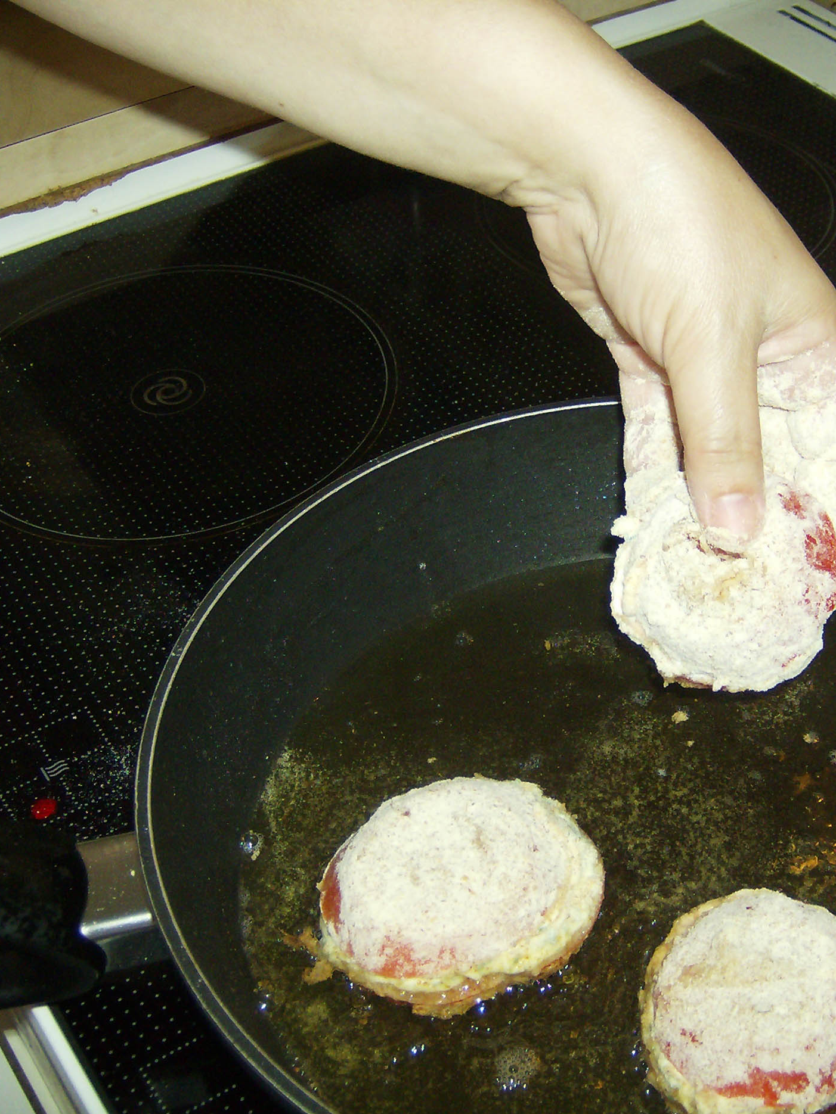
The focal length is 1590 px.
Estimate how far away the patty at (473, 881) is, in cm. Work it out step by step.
Endpoints: (320, 896), (603, 896)
Physical size ~ 8.1 cm
Apparent size = 603 - 320 = 283 px
Depth = focal length * physical size / apparent size = 1590 * 8.1 / 283 = 45.5 cm
